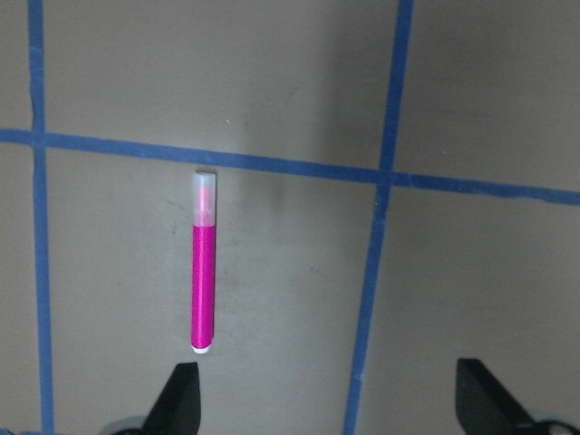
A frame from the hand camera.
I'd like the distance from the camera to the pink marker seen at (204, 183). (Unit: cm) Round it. 29
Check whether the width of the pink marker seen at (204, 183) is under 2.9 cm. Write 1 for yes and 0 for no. 1
